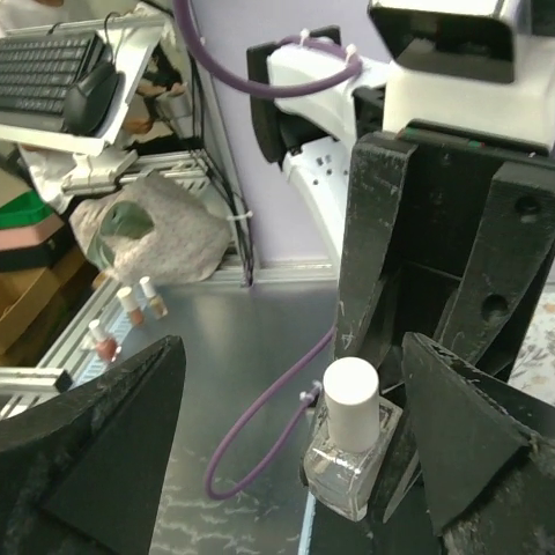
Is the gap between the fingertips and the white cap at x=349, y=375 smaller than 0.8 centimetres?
No.
